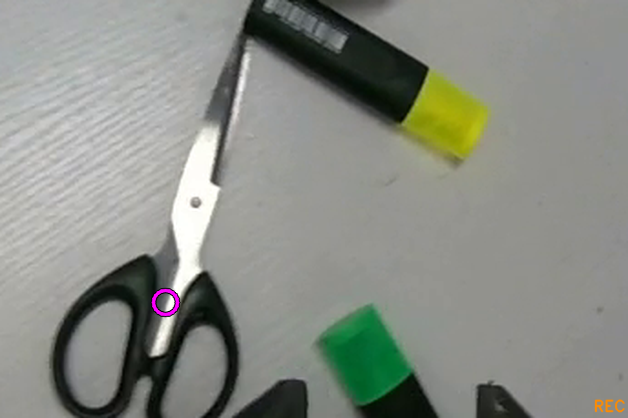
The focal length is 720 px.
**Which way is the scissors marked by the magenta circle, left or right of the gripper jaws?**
Going by the photo, left.

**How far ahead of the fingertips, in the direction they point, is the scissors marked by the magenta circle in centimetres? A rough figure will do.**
Around 9 centimeters to go.

